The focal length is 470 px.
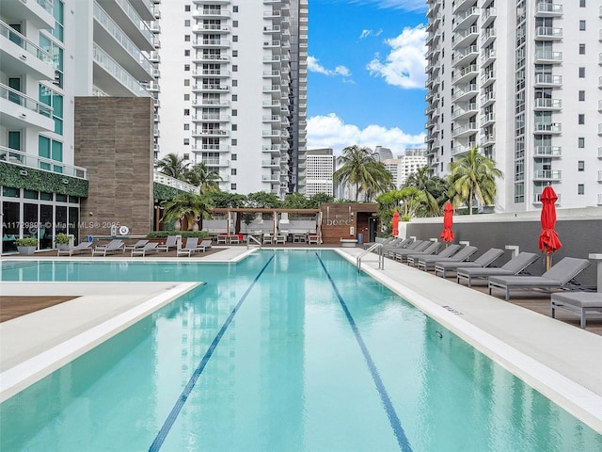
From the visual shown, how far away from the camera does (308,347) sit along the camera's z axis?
21.7ft

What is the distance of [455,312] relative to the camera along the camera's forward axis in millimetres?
8500

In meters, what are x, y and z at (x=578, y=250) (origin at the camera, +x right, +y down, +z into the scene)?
(6.40, 0.55, 10.80)

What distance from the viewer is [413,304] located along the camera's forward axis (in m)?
9.77

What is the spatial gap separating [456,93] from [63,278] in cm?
5265

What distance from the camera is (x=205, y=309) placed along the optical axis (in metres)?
9.34

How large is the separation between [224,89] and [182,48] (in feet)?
40.8

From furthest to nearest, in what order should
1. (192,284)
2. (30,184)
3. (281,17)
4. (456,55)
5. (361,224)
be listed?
(281,17)
(456,55)
(361,224)
(30,184)
(192,284)

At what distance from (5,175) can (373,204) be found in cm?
2366

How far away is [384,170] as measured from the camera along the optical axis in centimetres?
4809

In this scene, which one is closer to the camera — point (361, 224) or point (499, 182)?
point (361, 224)

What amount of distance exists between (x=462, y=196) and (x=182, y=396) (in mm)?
38629

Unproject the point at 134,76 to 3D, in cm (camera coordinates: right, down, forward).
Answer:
(-1411, -1267, 3981)

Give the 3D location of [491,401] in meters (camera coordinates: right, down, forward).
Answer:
(1.89, 1.74, 4.66)

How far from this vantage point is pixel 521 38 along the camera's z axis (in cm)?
4641

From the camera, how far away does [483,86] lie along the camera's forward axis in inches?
2024

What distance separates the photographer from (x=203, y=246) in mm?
24734

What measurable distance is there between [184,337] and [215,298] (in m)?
3.67

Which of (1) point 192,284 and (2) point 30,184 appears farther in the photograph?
(2) point 30,184

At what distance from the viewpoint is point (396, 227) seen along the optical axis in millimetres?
26203

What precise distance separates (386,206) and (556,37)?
24.4 meters

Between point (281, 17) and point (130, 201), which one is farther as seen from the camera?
point (281, 17)

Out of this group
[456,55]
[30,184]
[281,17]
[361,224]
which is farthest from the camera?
[281,17]
